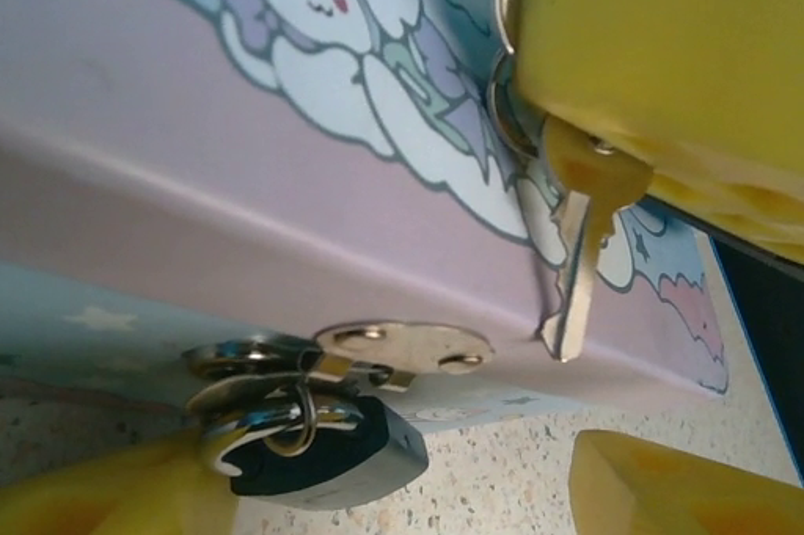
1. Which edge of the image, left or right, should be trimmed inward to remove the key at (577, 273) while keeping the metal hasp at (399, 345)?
right
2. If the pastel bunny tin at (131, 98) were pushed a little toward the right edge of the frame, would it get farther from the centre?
no
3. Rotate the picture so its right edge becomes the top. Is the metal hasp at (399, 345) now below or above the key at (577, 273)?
below
